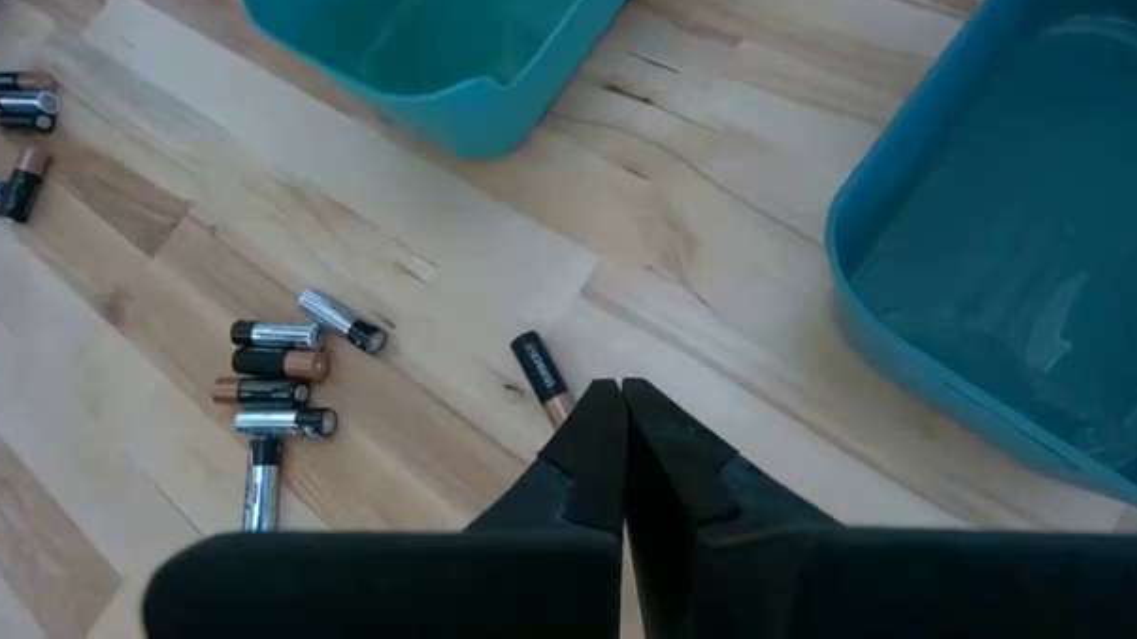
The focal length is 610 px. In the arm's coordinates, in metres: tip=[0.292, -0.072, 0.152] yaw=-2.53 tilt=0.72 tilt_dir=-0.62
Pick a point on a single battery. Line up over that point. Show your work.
Single battery: at (538, 370)
Going straight down, the gripper lands at: (688, 464)
Offset right in the picture ≈ -0.060 m
Offset up in the picture ≈ 0.040 m
Picture right, in the arm's axes = (cos(yaw), sin(yaw)) = (cos(-2.53), sin(-2.53)) = (-0.819, -0.574)
Picture up, in the arm's axes = (-sin(yaw), cos(yaw)) = (0.574, -0.819)
Move = offset right * picture right + offset up * picture up = -0.060 * (-0.819, -0.574) + 0.040 * (0.574, -0.819) = (0.072, 0.002) m
Target = tip + move = (0.292, -0.072) + (0.072, 0.002) = (0.364, -0.070) m
Distance to move = sqrt(0.072^2 + 0.002^2) = 0.072 m
Already lined up (within 0.02 m)? 0.072 >= 0.02, so no
